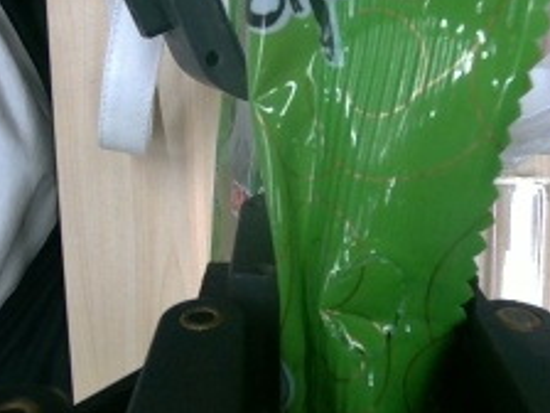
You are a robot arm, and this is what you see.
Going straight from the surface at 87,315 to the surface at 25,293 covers 4.0 in.
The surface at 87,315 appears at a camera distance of 12.5 in.
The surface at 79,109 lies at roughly 12.1 in from the camera.
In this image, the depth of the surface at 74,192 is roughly 12.3 in.
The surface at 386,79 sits 2.5 in from the camera.
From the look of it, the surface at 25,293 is 15.4 in from the camera.
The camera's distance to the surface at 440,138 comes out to 2.6 in.
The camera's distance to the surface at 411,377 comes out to 2.9 in.
